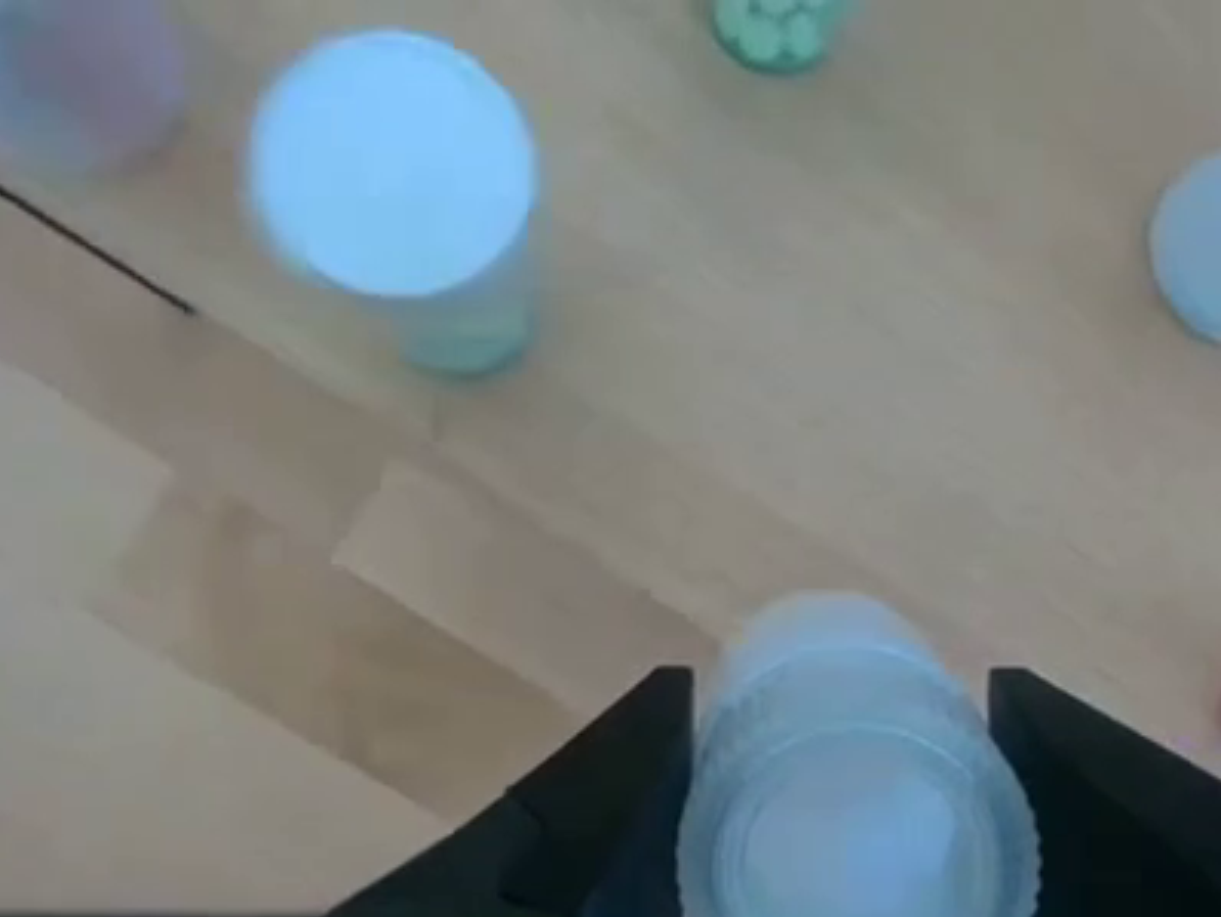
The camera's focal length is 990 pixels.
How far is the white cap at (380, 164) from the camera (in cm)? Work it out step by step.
Actual span ≈ 2.7 cm
Opposite edges: (250, 164), (535, 164)
Span in pixels = 535 − 250 = 285 px
Depth = focal length × actual span / span in pixels = 990 × 2.7 / 285 = 9.4 cm
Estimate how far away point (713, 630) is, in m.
0.162
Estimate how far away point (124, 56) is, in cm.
13.6
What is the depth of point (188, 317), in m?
0.285
